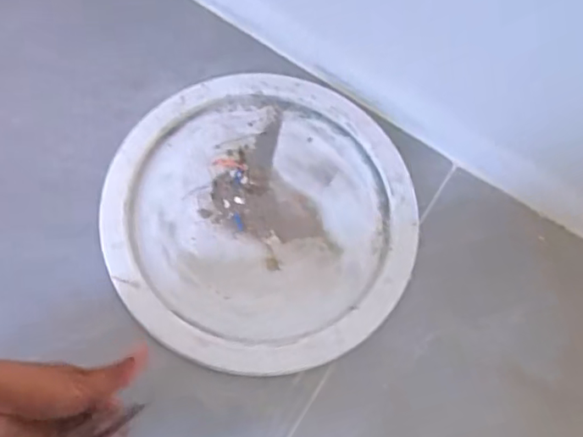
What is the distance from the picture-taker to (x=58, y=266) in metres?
0.510

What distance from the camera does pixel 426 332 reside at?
52.9cm

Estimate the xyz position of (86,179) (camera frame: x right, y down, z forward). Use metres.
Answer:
(-0.199, -0.038, 0.537)

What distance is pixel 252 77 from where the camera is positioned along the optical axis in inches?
22.69

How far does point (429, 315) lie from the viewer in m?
0.533

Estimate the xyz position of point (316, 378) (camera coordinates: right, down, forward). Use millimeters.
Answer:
(22, 143, 501)

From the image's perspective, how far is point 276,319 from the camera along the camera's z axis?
50.8 centimetres

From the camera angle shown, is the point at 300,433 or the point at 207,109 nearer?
the point at 300,433

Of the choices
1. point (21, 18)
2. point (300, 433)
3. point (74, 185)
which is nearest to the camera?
point (300, 433)

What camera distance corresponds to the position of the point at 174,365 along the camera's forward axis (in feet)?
1.586

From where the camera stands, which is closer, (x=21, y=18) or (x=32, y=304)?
(x=32, y=304)

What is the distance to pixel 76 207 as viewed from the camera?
52.7 centimetres

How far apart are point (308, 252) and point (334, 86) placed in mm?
177

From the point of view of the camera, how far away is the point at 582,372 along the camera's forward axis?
521 millimetres

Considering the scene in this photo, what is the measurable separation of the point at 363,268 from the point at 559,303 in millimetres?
190

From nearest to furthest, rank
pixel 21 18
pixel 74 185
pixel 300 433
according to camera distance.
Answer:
pixel 300 433 → pixel 74 185 → pixel 21 18

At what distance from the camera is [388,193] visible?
21.75 inches

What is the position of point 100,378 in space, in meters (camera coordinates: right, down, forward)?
(-0.136, 0.114, 0.395)

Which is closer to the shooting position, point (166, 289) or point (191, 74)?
point (166, 289)

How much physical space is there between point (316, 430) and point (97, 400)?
19.4 cm

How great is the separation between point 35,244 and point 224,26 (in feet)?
0.984

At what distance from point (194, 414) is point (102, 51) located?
1.260ft

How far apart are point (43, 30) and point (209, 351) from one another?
38.3 centimetres
